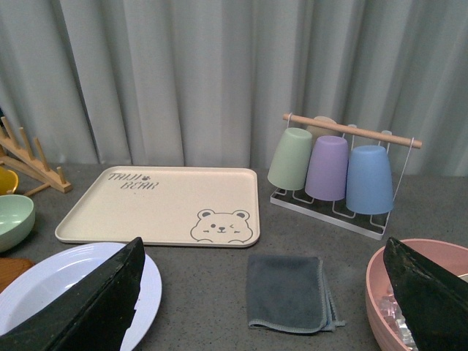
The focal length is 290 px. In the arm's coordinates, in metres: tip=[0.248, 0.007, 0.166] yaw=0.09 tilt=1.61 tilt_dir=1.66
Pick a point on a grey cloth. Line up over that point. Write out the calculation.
Grey cloth: at (287, 290)
Spot straight below the gripper: below the image
Offset right in the image ≈ 0.063 m
Offset up in the image ≈ 0.225 m
Image right, in the arm's axes = (cos(yaw), sin(yaw)) = (cos(0.09), sin(0.09)) = (0.996, 0.090)
Image up, in the arm's axes = (-sin(yaw), cos(yaw)) = (-0.090, 0.996)
Move = offset right × image right + offset up × image up = 0.063 × (0.996, 0.090) + 0.225 × (-0.090, 0.996) = (0.042, 0.230) m
New position = tip + move = (0.248, 0.007) + (0.042, 0.230) = (0.290, 0.237) m
Distance to move = √(0.042² + 0.230²) = 0.234 m
Lined up before the move (within 0.02 m)? 0.234 ≥ 0.02, so no
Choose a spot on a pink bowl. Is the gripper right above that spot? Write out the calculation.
Pink bowl: at (374, 300)
Spot straight below the gripper: below the image
Offset right in the image ≈ 0.142 m
Offset up in the image ≈ 0.142 m
Image right, in the arm's axes = (cos(yaw), sin(yaw)) = (cos(0.09), sin(0.09)) = (0.996, 0.090)
Image up, in the arm's axes = (-sin(yaw), cos(yaw)) = (-0.090, 0.996)
Move = offset right × image right + offset up × image up = 0.142 × (0.996, 0.090) + 0.142 × (-0.090, 0.996) = (0.129, 0.154) m
New position = tip + move = (0.248, 0.007) + (0.129, 0.154) = (0.377, 0.161) m
Distance to move = √(0.129² + 0.154²) = 0.201 m
Lined up (within 0.02 m)? 0.201 ≥ 0.02, so no
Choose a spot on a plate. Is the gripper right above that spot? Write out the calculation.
Plate: at (44, 289)
Spot straight below the gripper: below the image
Offset right in the image ≈ -0.284 m
Offset up in the image ≈ 0.209 m
Image right, in the arm's axes = (cos(yaw), sin(yaw)) = (cos(0.09), sin(0.09)) = (0.996, 0.090)
Image up, in the arm's axes = (-sin(yaw), cos(yaw)) = (-0.090, 0.996)
Move = offset right × image right + offset up × image up = -0.284 × (0.996, 0.090) + 0.209 × (-0.090, 0.996) = (-0.302, 0.183) m
New position = tip + move = (0.248, 0.007) + (-0.302, 0.183) = (-0.054, 0.190) m
Distance to move = √((-0.302)² + 0.183²) = 0.353 m
Lined up (within 0.02 m)? 0.353 ≥ 0.02, so no
